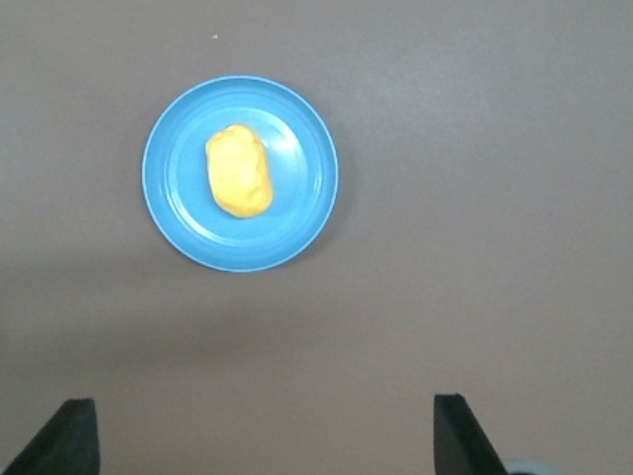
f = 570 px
Q1. What's the range from the camera to the spot at [187, 30]?
a) 26.1 centimeters
b) 57.3 centimeters
A1. b)

Q2. For this image, determine the depth of the spot at [348, 163].
a) 101.0 centimeters
b) 59.5 centimeters
c) 171.5 centimeters
d) 291.4 centimeters
A2. b)

Q3. How far back from the lens is the spot at [388, 407]?
a) 62.9 centimeters
b) 169.9 centimeters
c) 103.4 centimeters
A3. a)

